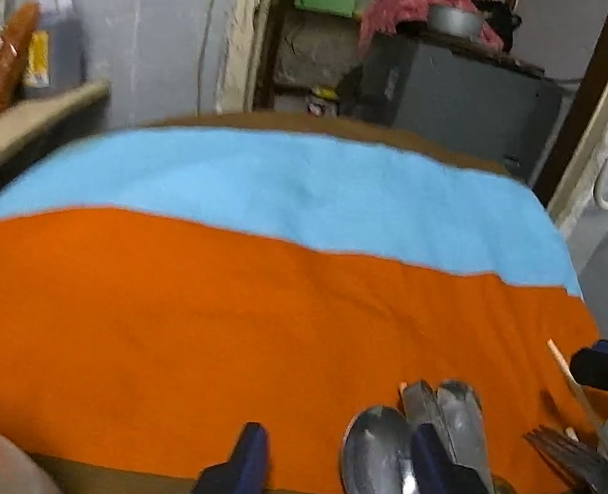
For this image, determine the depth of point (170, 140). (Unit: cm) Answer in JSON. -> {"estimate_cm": 32.5}
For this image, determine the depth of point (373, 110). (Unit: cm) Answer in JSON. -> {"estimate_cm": 118.7}
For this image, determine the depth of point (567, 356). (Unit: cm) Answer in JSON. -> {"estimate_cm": 20.6}
